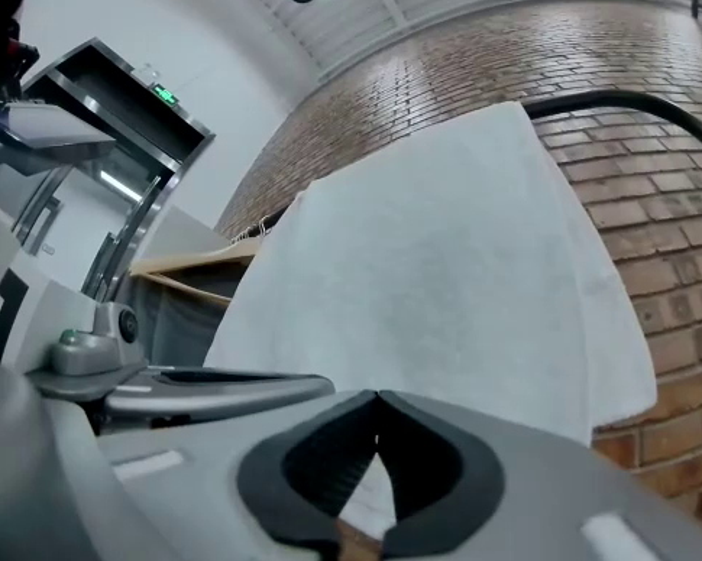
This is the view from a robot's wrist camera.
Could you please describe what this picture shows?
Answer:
A wide-angle view past a gripper with black fingertips shows a white cloth hanging from a dark bar in front of a brick wall, with a wooden hanger and a doorway to the left.
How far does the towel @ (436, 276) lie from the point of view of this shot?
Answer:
Approx. 17.1 centimetres
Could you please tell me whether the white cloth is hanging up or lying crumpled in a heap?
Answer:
The white cloth is hanging up.
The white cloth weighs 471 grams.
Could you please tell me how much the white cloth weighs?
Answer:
The white cloth weighs 471 grams.
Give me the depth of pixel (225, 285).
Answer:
Approx. 43.2 centimetres
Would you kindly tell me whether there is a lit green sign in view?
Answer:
Yes, near the doorway.
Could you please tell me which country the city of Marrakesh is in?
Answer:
Morocco
